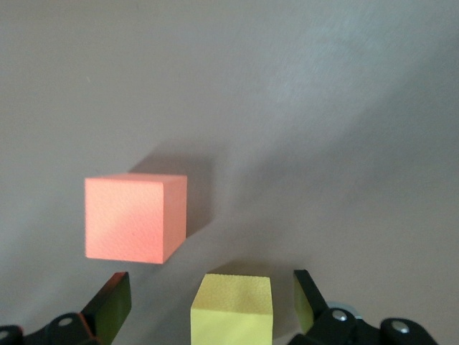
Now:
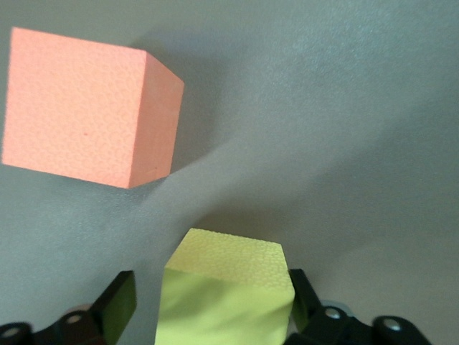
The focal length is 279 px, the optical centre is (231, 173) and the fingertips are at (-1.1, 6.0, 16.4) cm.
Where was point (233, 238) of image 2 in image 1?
[235, 278]
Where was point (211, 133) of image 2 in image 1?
[210, 207]
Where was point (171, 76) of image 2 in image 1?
[178, 180]
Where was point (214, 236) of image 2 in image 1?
[221, 279]
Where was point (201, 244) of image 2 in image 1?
[213, 287]
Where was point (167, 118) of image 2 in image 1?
[179, 207]
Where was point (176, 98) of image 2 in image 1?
[182, 190]
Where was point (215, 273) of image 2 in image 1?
[222, 308]
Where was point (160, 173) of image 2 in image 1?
[179, 241]
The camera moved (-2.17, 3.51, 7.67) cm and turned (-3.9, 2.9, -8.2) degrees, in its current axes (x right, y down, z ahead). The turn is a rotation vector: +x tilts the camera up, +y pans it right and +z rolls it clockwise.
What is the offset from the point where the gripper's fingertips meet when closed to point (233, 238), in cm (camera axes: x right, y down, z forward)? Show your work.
Match in image 1: (235, 278)
Lens distortion: small
With the camera's turn undone = (235, 278) rotated by (3.9, -2.9, 8.2) degrees = (208, 256)
Parallax in x = 208 - 233 = -25 px
Pixels from centre = 208 - 231 = -23 px
Depth = (focal length * move right - pixels from centre * move ahead) / parallax = (279 * (-2.17) - (-23) * 7.67) / (-25) = (-605.43 - (-176.41)) / (-25) = -429.02 / (-25) = 17.2 cm
Right of the camera = (x - centre x) * depth / focal length = (233 - 231) * 17.2 / 279 = 0.1 cm
Down from the camera = (y - centre y) * depth / focal length = (238 - 173) * 17.2 / 279 = 4.0 cm
From the fingertips = (right, down, depth) - fingertips = (0.1, 4.0, 17.2) - (-1.1, 6.0, 16.4) = (1.2, -2.0, 0.8) cm
Would the fingertips close on that exact spot? no
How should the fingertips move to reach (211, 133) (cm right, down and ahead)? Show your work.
Match in image 1: (210, 207)
Lens distortion: small
With the camera's turn undone = (210, 207) rotated by (3.9, -2.9, 8.2) degrees = (193, 184)
Parallax in y = 184 - 133 = 51 px
Pixels from centre = 184 - 173 = 11 px
Depth = (focal length * move down - pixels from centre * move ahead) / parallax = (279 * 3.51 - 11 * 7.67) / 51 = (979.29 - 84.37) / 51 = 894.92 / 51 = 17.5 cm
Right of the camera = (x - centre x) * depth / focal length = (211 - 231) * 17.5 / 279 = -1.3 cm
Down from the camera = (y - centre y) * depth / focal length = (133 - 173) * 17.5 / 279 = -2.5 cm
From the fingertips = (right, down, depth) - fingertips = (-1.3, -2.5, 17.5) - (-1.1, 6.0, 16.4) = (-0.2, -8.5, 1.1) cm
Would the fingertips close on that exact spot? no
